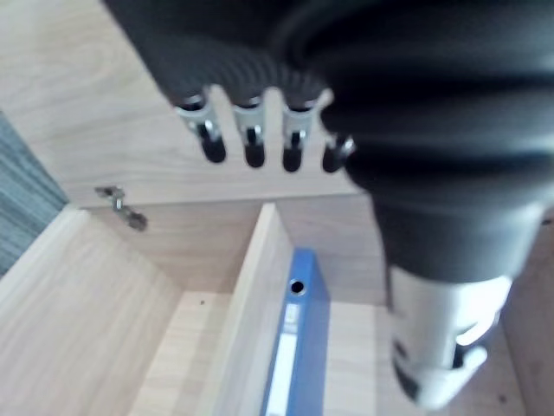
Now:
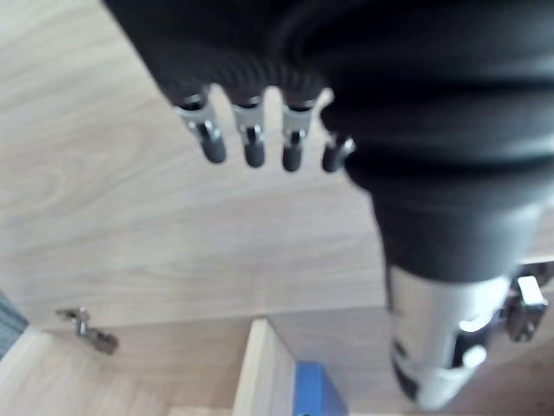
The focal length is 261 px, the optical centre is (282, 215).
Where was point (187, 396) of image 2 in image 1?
[199, 280]
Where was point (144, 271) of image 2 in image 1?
[176, 151]
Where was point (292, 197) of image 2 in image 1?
hidden
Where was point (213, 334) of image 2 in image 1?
[228, 218]
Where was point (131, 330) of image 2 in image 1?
[159, 210]
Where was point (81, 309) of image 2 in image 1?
[118, 187]
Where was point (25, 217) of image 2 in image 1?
[72, 93]
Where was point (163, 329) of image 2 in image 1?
[186, 210]
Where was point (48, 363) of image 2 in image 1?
[86, 236]
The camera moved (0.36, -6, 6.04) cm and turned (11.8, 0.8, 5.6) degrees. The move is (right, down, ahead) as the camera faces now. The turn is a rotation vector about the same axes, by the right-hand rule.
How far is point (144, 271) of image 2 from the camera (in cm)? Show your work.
Match in image 1: (176, 151)
Lens distortion: small
Corrected for the turn = (176, 151) rotated by (-11.8, -0.8, -5.6) degrees = (171, 216)
Parallax in y = 216 - 271 = -55 px
Pixels from centre = 216 - 215 = 1 px
Depth = (focal length * move down - pixels from centre * move ahead) / parallax = (261 * (-6) - 1 * 6.04) / (-55) = (-1566 - 6.04) / (-55) = -1572.04 / (-55) = 28.6 cm
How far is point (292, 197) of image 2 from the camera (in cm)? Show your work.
Match in image 1: hidden, so can't triangulate
Depth by eye ≈ 20.4 cm
